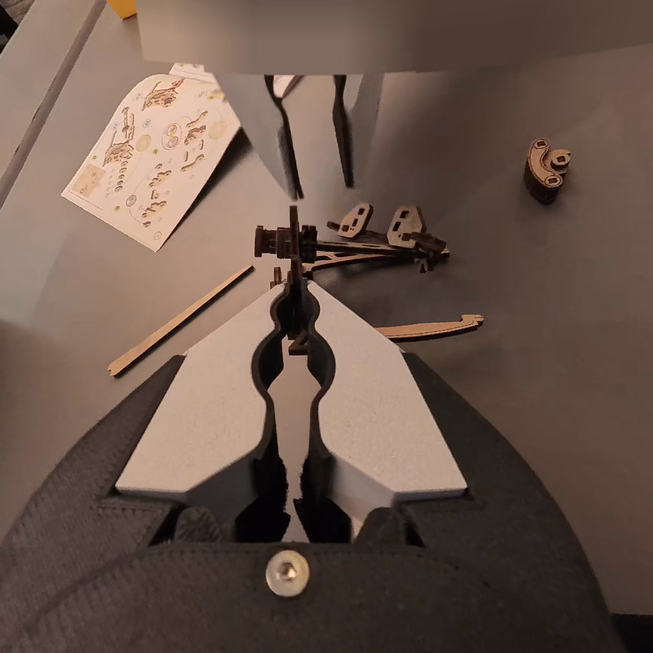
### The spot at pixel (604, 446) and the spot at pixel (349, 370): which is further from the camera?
the spot at pixel (604, 446)

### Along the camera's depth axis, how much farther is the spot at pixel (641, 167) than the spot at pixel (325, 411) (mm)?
around 102 millimeters

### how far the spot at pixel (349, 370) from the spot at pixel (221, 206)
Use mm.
around 194 millimeters

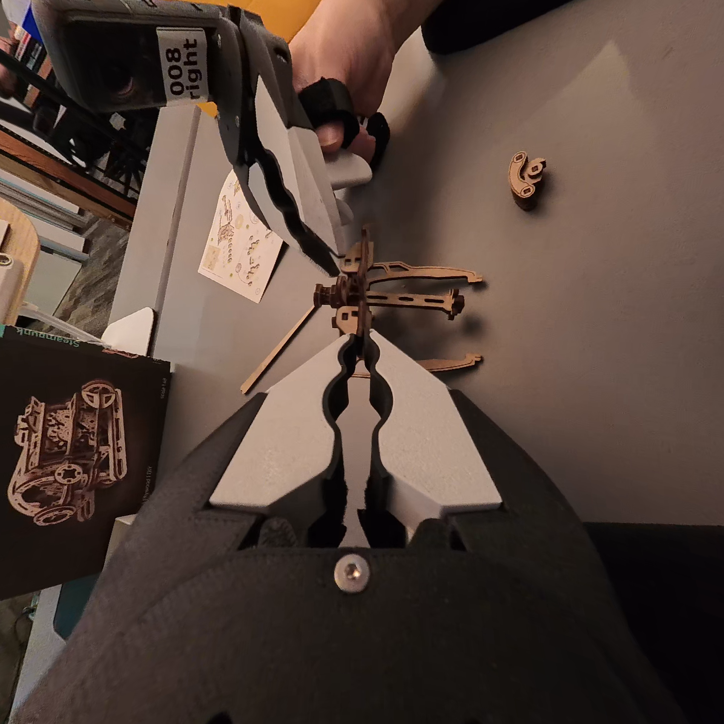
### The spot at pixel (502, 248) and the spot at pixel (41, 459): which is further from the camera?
the spot at pixel (41, 459)

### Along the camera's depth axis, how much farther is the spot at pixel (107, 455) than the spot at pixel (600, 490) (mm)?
around 152 millimeters

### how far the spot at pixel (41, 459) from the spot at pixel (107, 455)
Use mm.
around 44 millimeters

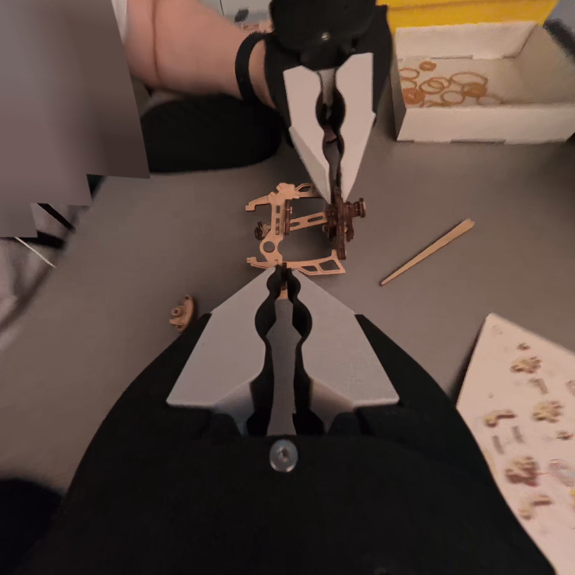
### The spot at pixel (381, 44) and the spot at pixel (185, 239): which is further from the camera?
the spot at pixel (185, 239)

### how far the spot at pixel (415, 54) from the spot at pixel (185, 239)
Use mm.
around 408 millimeters

